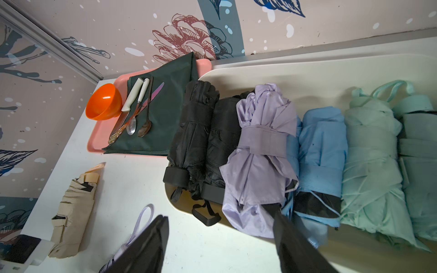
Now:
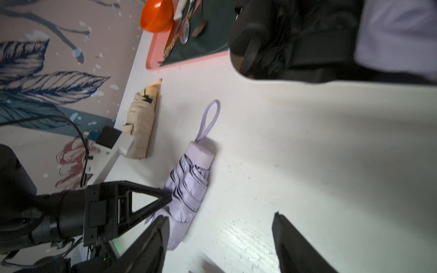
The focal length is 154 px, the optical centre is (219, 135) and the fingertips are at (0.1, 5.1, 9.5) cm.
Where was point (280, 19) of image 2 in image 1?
[191, 179]
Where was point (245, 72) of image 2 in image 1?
[172, 203]
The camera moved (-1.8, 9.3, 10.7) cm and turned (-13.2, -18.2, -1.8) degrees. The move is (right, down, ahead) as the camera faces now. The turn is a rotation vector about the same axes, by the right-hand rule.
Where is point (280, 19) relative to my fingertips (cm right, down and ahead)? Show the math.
Same point in image 1: (191, 179)
Lens distortion: small, but non-square pixels can throw off triangulation
Estimated depth ≈ 12.6 cm
Right of the camera ≈ 5.0 cm
Down from the camera ≈ -8.8 cm
From the fingertips = (right, down, depth) - fingertips = (5.0, -8.8, 12.6) - (0.1, 5.1, 9.5) = (4.9, -13.9, 3.1) cm
Between the fingers? no
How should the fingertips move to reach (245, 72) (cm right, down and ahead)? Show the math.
Same point in image 1: (172, 203)
Lens distortion: small, but non-square pixels can throw off triangulation
Estimated depth ≈ 15.1 cm
Right of the camera ≈ 2.5 cm
Down from the camera ≈ -5.7 cm
From the fingertips = (right, down, depth) - fingertips = (2.5, -5.7, 15.1) - (0.1, 5.1, 9.5) = (2.4, -10.8, 5.6) cm
Between the fingers? no
